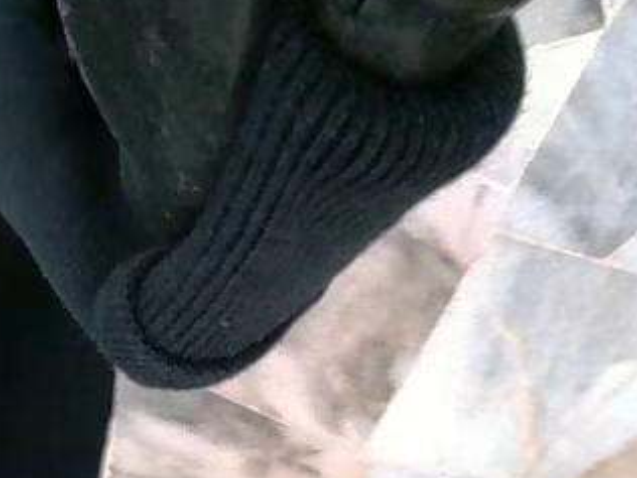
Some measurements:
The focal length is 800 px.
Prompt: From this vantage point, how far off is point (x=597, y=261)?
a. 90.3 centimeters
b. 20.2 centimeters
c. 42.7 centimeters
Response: a

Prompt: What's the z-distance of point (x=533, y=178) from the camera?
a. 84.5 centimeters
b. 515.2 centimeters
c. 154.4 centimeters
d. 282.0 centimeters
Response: a

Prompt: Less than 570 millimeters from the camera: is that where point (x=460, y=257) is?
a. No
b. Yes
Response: a

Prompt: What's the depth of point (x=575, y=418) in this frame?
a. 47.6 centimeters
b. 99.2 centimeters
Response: b

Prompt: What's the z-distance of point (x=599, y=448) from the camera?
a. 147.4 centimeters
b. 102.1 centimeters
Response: b

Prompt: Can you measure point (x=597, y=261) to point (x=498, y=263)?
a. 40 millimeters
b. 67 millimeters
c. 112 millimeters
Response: c

